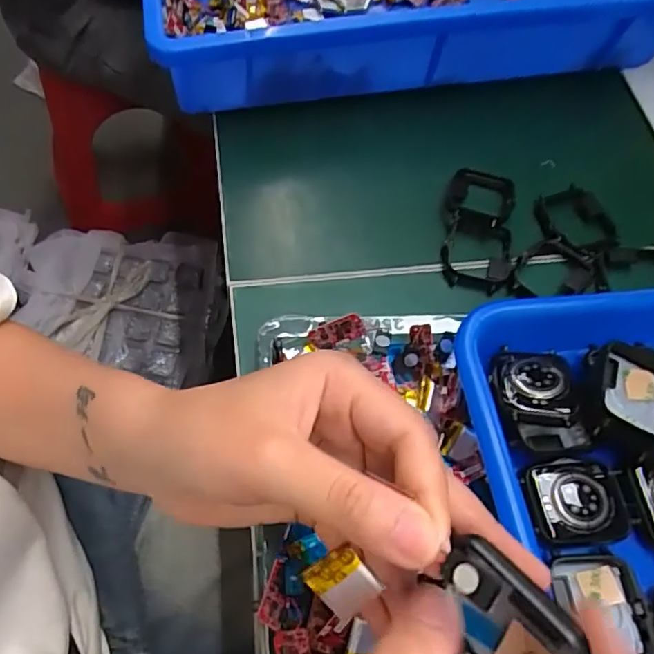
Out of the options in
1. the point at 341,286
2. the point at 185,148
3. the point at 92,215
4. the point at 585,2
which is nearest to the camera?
the point at 341,286

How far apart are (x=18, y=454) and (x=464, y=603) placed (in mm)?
240

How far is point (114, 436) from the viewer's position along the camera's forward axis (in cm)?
21.1

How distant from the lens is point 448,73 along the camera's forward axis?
40.8cm

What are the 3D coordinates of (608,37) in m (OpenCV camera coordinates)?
(0.178, -0.188, 0.404)

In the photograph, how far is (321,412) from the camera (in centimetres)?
19.0

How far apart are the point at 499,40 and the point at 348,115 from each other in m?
0.105

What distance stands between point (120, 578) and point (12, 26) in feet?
2.997

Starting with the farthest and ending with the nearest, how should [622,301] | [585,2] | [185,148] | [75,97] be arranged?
[185,148] → [75,97] → [585,2] → [622,301]

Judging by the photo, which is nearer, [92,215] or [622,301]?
[622,301]

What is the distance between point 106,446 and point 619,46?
1.369ft

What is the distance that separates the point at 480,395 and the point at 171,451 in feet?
0.499

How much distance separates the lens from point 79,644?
31.0 cm

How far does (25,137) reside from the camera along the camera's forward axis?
1419 millimetres

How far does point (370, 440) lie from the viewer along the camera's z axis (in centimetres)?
18.3

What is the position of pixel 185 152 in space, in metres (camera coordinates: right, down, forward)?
(-0.402, -0.481, 1.522)

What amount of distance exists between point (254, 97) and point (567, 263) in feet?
0.757

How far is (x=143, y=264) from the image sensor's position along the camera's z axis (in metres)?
0.968

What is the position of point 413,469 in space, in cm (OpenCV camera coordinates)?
(2.4, 4.3, 17.0)

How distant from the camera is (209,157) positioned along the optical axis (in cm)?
153.5

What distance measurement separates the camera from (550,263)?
0.353 m

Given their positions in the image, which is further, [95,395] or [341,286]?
[341,286]

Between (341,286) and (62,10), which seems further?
(62,10)
